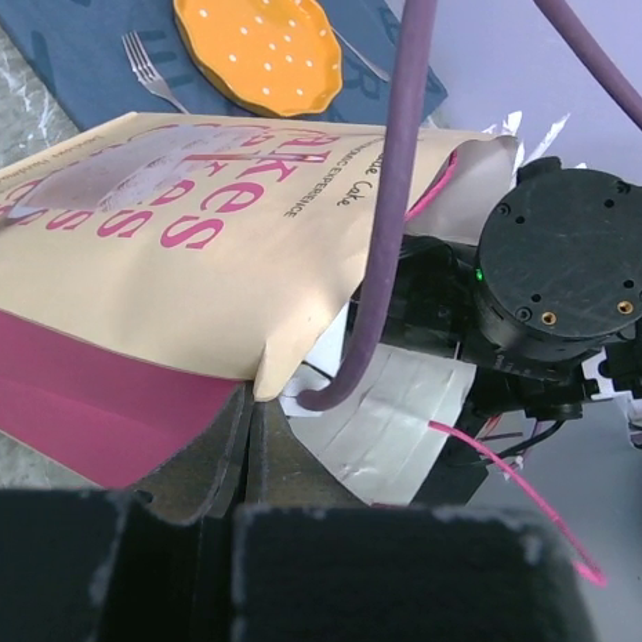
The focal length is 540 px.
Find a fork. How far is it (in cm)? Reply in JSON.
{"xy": [149, 76], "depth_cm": 47.7}
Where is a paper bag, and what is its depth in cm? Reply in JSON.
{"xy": [91, 293], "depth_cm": 17.3}
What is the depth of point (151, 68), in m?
0.479
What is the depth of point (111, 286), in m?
0.173
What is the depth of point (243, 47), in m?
0.541
